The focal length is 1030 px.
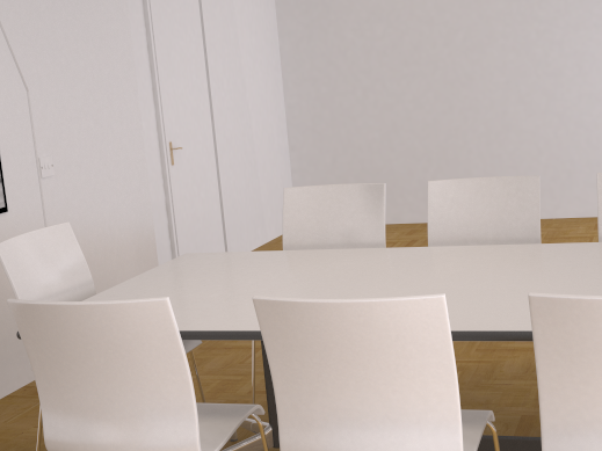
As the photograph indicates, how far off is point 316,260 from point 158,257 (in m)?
3.12

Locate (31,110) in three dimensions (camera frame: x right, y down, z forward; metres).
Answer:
(-1.38, -0.59, 5.33)

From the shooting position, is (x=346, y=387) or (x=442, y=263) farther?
(x=442, y=263)

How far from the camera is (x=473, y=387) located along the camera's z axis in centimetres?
450

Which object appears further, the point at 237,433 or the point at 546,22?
the point at 546,22

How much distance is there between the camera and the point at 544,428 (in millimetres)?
2380

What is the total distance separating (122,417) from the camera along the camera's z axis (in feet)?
8.98

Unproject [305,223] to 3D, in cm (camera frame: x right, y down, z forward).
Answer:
(2, -1, 457)

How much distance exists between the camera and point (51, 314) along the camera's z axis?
2660mm

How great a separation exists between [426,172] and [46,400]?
20.9ft

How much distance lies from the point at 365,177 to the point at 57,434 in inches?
253

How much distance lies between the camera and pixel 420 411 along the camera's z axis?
8.07 feet

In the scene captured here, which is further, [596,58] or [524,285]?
[596,58]

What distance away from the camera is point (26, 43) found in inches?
209

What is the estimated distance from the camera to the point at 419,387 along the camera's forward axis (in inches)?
96.1

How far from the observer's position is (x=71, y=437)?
9.21 feet

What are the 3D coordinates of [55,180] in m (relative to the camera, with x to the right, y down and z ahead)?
(-1.31, -0.24, 5.50)

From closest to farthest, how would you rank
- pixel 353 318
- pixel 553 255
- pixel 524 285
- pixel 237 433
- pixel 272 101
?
pixel 353 318 → pixel 524 285 → pixel 553 255 → pixel 237 433 → pixel 272 101

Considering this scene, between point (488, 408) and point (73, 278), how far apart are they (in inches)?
69.2

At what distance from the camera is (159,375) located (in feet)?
8.77

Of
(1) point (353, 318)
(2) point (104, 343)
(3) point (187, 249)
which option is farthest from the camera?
(3) point (187, 249)

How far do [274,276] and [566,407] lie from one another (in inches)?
61.3

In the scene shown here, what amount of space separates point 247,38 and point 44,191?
3453mm
